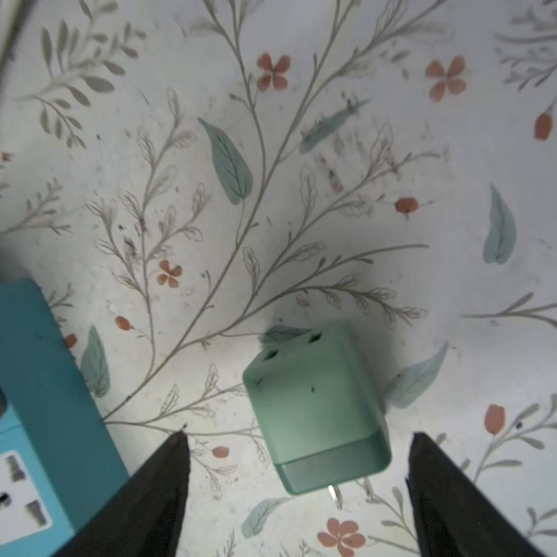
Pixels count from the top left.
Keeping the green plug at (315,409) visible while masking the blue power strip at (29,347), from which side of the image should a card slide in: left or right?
left
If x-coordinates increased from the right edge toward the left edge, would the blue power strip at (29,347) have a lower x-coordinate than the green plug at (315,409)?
no
